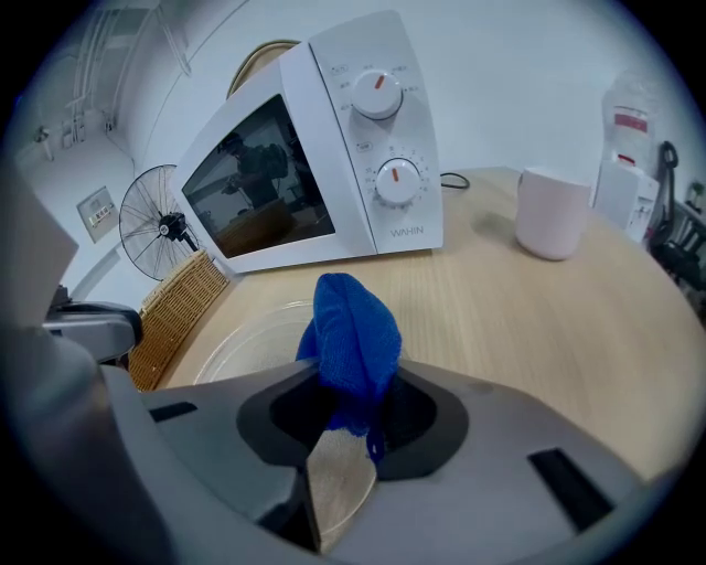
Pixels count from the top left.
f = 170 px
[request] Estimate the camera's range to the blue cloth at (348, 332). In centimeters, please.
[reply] Approximately 9 centimetres.
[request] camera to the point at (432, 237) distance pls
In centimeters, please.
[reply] Approximately 18 centimetres.
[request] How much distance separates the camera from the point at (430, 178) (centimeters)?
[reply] Approximately 13 centimetres.
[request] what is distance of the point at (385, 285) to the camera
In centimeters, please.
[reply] Approximately 19 centimetres.
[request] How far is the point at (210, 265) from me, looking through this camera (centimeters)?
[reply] Approximately 30 centimetres.
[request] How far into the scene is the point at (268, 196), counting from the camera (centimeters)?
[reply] Approximately 19 centimetres.
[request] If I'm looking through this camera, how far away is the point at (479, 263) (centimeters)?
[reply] Approximately 17 centimetres.
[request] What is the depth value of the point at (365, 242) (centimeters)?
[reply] Approximately 20 centimetres.
